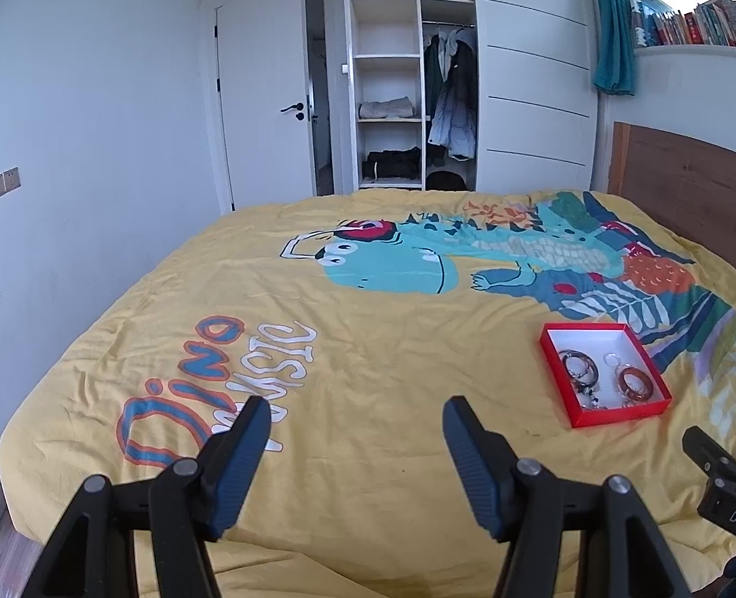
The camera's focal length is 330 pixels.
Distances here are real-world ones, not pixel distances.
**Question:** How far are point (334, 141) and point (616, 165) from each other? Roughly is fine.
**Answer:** Around 1.64 metres

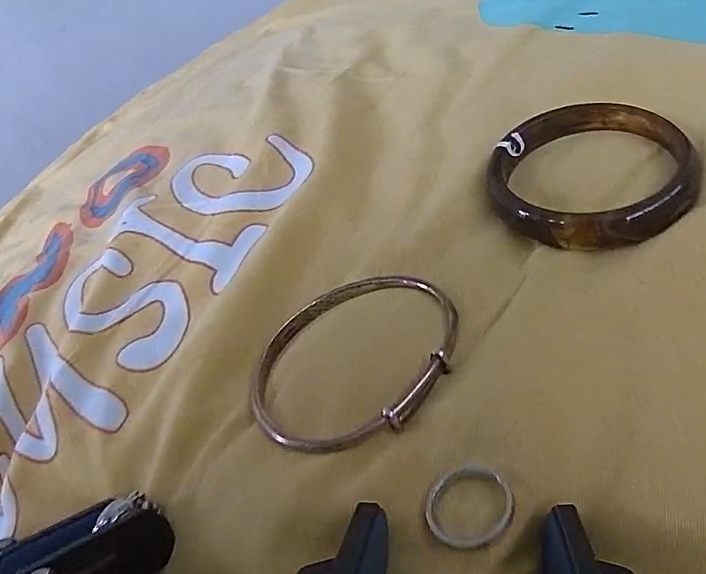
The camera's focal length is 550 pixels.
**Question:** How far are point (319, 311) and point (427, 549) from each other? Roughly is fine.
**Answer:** Around 0.09 metres

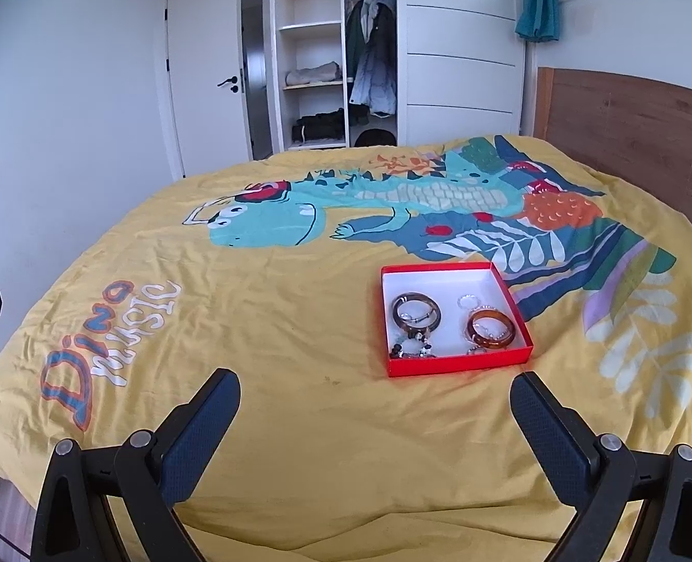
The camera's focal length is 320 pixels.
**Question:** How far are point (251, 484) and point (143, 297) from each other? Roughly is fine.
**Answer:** Around 0.47 metres

